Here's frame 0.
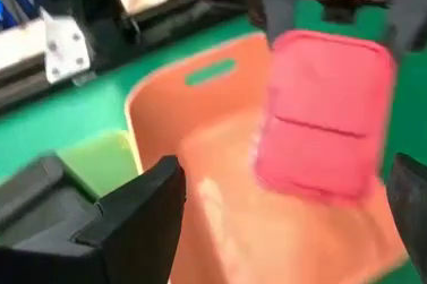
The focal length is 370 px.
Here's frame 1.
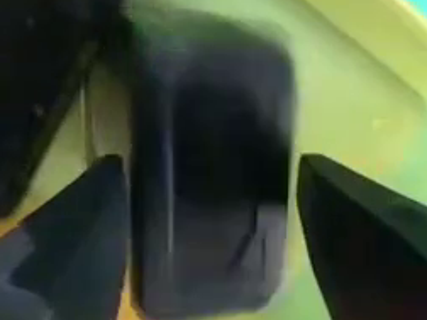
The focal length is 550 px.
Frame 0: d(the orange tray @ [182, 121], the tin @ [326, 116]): 21.6 centimetres
